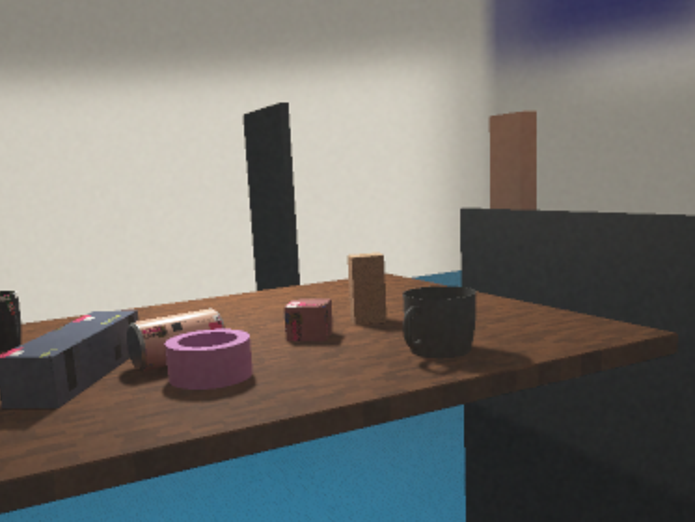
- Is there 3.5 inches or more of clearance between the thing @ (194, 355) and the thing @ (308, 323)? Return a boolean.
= True
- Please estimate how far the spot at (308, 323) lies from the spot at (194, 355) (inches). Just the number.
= 9.5
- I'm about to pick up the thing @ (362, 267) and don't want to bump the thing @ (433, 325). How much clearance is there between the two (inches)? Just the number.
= 5.5
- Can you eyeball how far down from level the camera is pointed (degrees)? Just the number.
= 8
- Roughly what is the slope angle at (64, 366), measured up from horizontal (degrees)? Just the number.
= 90
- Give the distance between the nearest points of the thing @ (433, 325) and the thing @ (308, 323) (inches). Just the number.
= 4.9
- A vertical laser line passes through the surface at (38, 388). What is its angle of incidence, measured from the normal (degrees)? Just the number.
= 90
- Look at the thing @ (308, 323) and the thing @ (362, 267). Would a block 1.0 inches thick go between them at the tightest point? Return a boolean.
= True
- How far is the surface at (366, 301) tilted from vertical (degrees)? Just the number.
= 0
